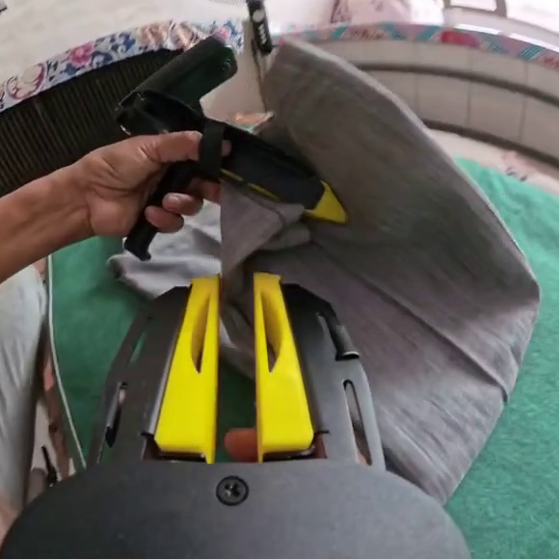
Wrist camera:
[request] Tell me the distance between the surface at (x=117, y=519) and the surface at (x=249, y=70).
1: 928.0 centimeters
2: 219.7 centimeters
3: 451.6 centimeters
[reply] 2
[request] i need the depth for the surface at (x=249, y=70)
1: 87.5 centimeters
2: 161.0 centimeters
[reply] 2
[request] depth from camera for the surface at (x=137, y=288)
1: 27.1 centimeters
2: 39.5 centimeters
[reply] 2
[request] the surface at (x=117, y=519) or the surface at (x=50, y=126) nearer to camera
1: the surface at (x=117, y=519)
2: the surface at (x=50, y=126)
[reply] 1
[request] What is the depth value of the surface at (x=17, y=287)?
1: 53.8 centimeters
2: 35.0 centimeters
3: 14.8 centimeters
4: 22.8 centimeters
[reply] 2
